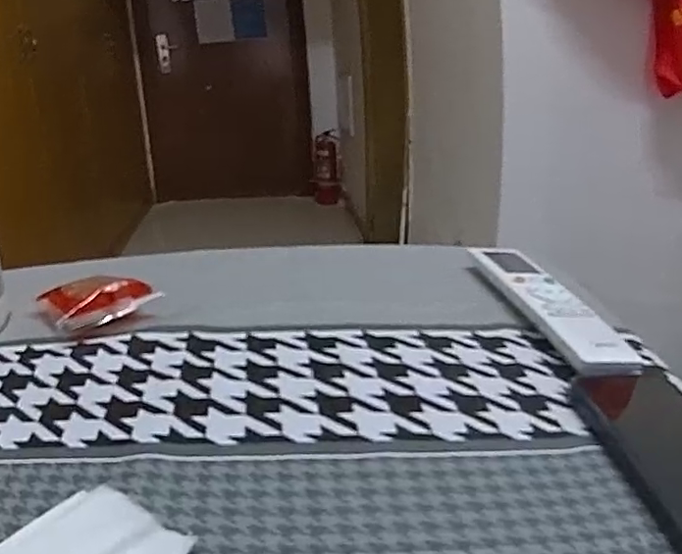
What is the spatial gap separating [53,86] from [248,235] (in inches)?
53.19

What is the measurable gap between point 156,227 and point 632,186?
2.635m

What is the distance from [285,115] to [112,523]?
12.313 feet

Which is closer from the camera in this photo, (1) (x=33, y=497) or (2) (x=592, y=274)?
(1) (x=33, y=497)

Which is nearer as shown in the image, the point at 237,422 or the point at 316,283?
the point at 237,422

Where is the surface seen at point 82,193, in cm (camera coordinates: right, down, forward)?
(-102.9, -38.3, 232.4)

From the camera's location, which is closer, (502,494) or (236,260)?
(502,494)

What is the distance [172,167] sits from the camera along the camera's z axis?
3773mm

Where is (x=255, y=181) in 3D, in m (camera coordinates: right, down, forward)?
(-0.524, -0.625, 3.879)

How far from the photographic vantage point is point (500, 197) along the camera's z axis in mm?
1309

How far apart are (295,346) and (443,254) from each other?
0.217m

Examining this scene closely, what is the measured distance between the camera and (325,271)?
0.476 meters

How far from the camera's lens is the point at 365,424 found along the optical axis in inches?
11.10

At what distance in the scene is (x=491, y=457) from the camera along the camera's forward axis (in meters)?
0.264

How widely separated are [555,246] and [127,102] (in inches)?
107.00

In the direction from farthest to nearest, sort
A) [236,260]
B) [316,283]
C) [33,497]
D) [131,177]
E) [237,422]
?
[131,177] > [236,260] > [316,283] > [237,422] > [33,497]

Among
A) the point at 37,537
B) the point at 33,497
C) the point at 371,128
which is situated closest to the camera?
the point at 37,537

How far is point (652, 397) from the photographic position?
11.89 inches

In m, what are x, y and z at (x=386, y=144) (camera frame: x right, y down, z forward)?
(0.230, -0.619, 2.766)

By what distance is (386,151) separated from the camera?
2776 mm

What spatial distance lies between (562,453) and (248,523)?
0.155 meters

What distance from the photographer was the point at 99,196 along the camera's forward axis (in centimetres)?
256.5

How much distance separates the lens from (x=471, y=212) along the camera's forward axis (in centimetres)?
150.6
